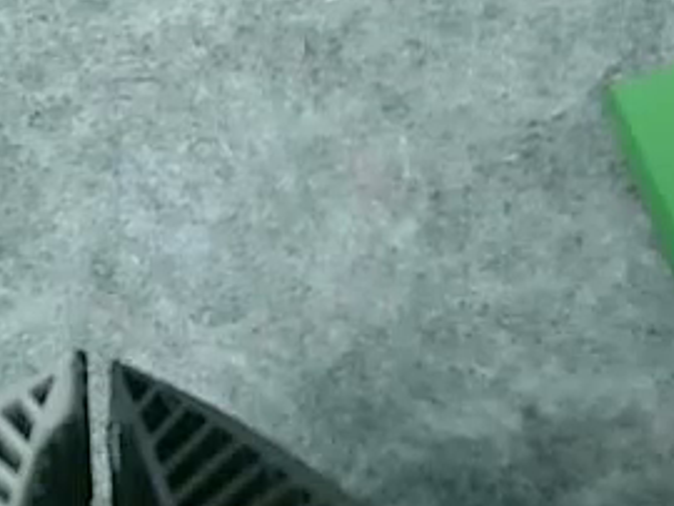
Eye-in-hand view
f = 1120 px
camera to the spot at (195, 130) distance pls roughly 0.215 meters
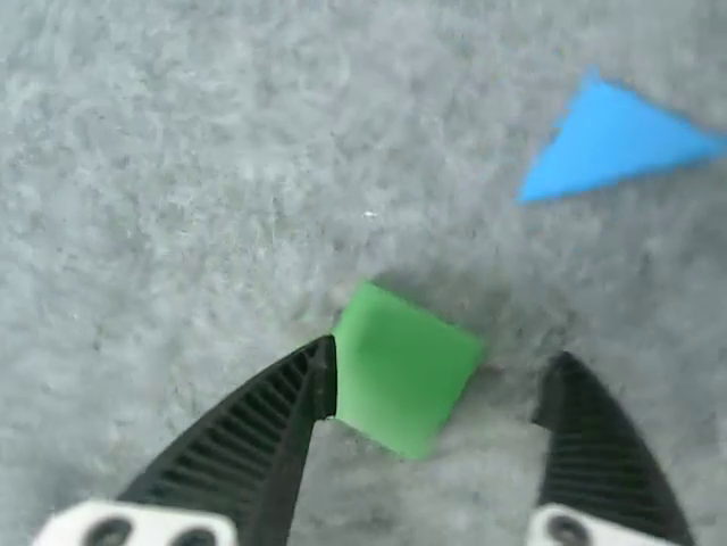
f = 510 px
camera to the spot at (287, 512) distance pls roughly 0.095 meters
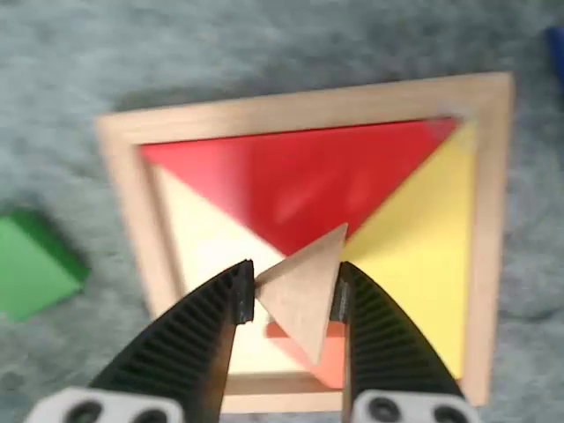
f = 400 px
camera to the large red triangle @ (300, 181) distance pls roughly 0.124 meters
